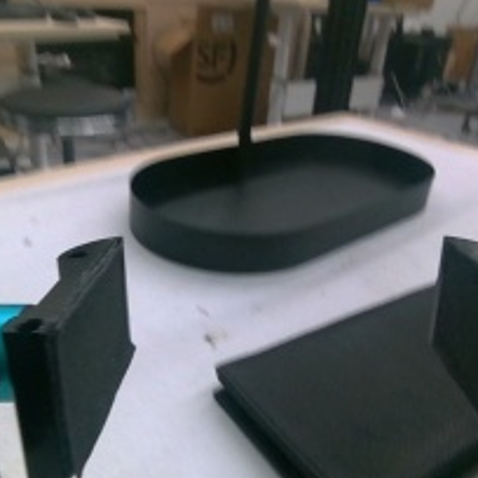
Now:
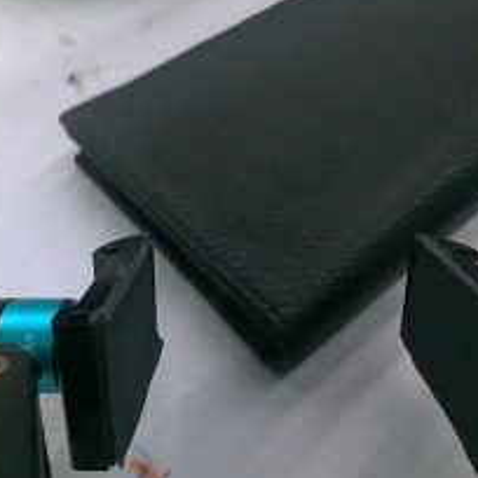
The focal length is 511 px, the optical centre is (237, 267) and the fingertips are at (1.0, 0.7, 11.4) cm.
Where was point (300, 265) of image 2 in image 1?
out of view
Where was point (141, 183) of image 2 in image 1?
[269, 417]
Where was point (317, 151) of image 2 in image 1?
[381, 413]
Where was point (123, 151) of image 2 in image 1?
[257, 394]
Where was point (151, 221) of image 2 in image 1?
[273, 444]
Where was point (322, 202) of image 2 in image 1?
[385, 448]
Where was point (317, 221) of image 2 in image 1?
[383, 459]
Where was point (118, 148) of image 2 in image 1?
[253, 392]
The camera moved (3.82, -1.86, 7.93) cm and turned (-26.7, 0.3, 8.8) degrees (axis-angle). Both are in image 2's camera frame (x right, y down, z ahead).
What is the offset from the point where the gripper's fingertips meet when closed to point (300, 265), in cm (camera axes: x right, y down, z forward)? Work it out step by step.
In image 1: out of view, so can't triangulate
Depth ≈ 11.5 cm
Right of the camera = (x − centre x) × depth ÷ focal length = (300 − 237) × 11.5 ÷ 511 = 1.4 cm
Down from the camera = (y − centre y) × depth ÷ focal length = (265 − 267) × 11.5 ÷ 511 = 0.0 cm
From the fingertips = (right, down, depth) − fingertips = (1.4, 0.0, 11.5) − (1.0, 0.7, 11.4) = (0.4, -0.7, 0.1) cm
Between the fingers? yes
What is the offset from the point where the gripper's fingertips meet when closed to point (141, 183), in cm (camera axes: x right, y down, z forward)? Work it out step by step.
In image 1: (269, 417)
Lens distortion: small
Without the rotation = (269, 417) rotated by (26.7, -0.3, -8.8) degrees = (269, 168)
Parallax in x = 269 − 141 = 128 px
Pixels from centre = 269 − 237 = 32 px
Depth = (focal length × move right − pixels from centre × move ahead) ÷ parallax = (511 × 3.82 − 32 × 7.93) ÷ 128 = (1952.02 − 253.76) ÷ 128 = 1698.26 ÷ 128 = 13.3 cm
Right of the camera = (x − centre x) × depth ÷ focal length = (141 − 237) × 13.3 ÷ 511 = -2.5 cm
Down from the camera = (y − centre y) × depth ÷ focal length = (183 − 267) × 13.3 ÷ 511 = -2.2 cm
From the fingertips = (right, down, depth) − fingertips = (-2.5, -2.2, 13.3) − (1.0, 0.7, 11.4) = (-3.5, -2.9, 1.9) cm
Between the fingers? no
